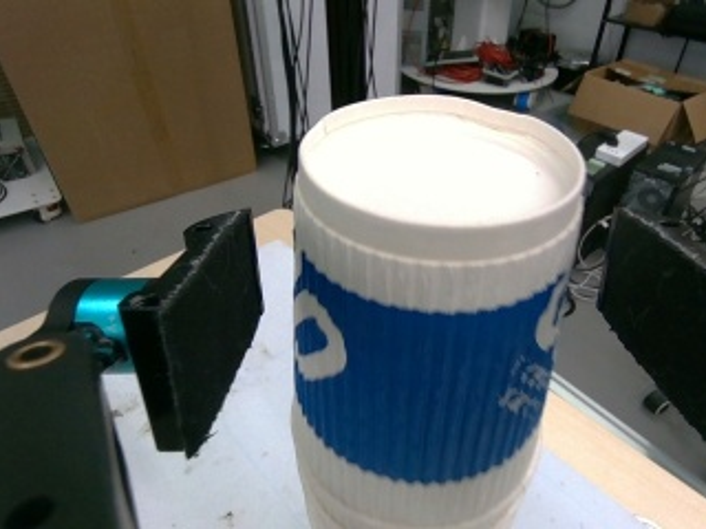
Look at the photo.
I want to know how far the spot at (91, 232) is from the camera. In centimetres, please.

I'd say 185.5 centimetres.

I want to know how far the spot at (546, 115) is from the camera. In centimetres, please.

I'd say 265.4 centimetres.

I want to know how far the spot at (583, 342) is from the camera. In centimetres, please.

I'd say 138.6 centimetres.

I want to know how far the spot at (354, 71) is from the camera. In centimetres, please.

I'd say 134.8 centimetres.

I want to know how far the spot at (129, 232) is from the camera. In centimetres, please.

I'd say 185.0 centimetres.

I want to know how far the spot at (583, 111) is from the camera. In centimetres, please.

I'd say 228.3 centimetres.

